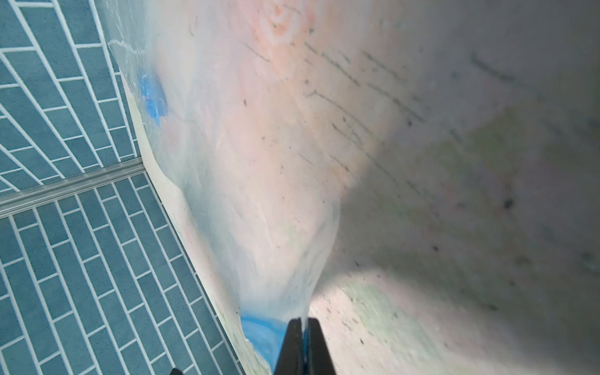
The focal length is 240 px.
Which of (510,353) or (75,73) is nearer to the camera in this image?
(510,353)

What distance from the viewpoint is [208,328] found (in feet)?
2.067

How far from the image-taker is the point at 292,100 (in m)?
0.098

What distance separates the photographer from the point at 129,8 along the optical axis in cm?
23.2

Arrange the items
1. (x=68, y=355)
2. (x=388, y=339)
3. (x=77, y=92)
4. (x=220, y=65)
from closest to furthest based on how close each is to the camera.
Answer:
(x=388, y=339), (x=220, y=65), (x=77, y=92), (x=68, y=355)

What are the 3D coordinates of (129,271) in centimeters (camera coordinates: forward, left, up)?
(60.8, 43.7, -20.0)

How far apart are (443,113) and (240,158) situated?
120 mm

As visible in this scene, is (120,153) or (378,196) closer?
(378,196)

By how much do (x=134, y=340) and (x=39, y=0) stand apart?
0.620 m

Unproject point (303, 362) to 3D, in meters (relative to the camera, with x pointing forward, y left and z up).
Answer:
(0.075, -0.001, -0.052)

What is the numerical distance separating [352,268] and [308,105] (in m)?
0.067

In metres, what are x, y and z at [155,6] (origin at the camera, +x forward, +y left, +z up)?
(0.177, 0.106, 0.123)

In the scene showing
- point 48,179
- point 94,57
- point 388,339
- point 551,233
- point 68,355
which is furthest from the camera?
point 48,179

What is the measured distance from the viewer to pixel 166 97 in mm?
241

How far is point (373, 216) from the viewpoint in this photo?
8.6 centimetres

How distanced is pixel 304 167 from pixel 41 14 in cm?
46.3

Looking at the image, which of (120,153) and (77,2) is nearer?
(77,2)

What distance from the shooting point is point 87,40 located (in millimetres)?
381

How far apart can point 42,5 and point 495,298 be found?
53.1 centimetres

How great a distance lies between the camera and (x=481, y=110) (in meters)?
0.052

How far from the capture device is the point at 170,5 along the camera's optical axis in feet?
0.509

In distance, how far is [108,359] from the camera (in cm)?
53.1

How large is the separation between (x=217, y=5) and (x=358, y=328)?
161 millimetres
